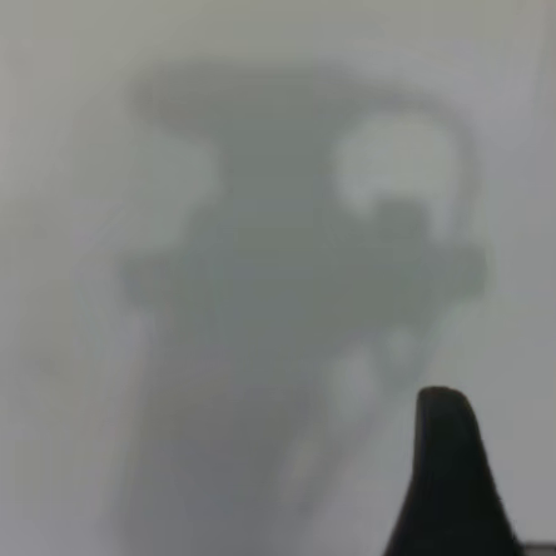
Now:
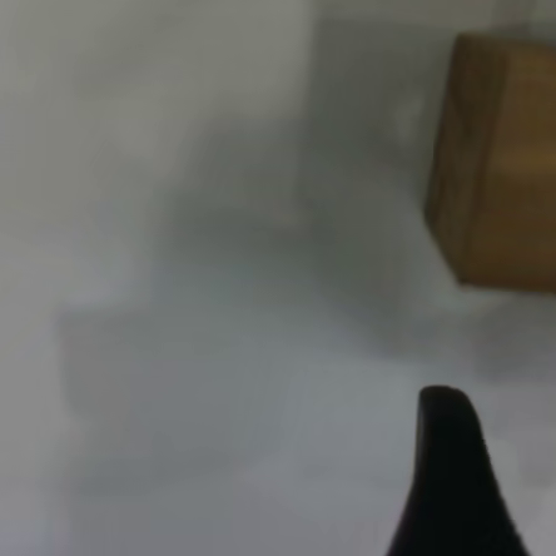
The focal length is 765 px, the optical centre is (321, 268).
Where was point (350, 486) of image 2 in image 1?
[534, 124]
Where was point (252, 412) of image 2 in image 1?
[494, 82]
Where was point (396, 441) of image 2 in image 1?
out of view
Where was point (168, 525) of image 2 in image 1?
[451, 139]
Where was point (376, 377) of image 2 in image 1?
[549, 67]
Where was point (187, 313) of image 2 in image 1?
[471, 30]
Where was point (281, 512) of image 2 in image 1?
[502, 136]
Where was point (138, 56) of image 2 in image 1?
out of view
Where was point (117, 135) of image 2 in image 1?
out of view
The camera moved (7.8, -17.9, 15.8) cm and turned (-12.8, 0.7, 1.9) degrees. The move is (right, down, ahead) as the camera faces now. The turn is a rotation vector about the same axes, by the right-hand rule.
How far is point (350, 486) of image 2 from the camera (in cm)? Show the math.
In image 1: (534, 124)
Lens distortion: small
Corrected for the turn = (534, 124) rotated by (12.8, -0.7, -1.9) degrees = (531, -71)
Shift in y = -71 - 486 = -557 px
Pixels from centre = -71 - 268 = -339 px
Depth = (focal length * move down - pixels from centre * move ahead) / shift = (765 * (-17.9) - (-339) * 15.8) / (-557) = (-13693.5 - (-5356.2)) / (-557) = -8337.3 / (-557) = 15.0 cm
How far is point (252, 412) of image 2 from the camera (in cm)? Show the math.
In image 1: (494, 82)
Lens distortion: small
Corrected for the turn = (494, 82) rotated by (12.8, -0.7, -1.9) degrees = (489, -118)
Shift in y = -118 - 412 = -530 px
Pixels from centre = -118 - 268 = -386 px
Depth = (focal length * move down - pixels from centre * move ahead) / shift = (765 * (-17.9) - (-386) * 15.8) / (-530) = (-13693.5 - (-6098.8)) / (-530) = -7594.7 / (-530) = 14.3 cm
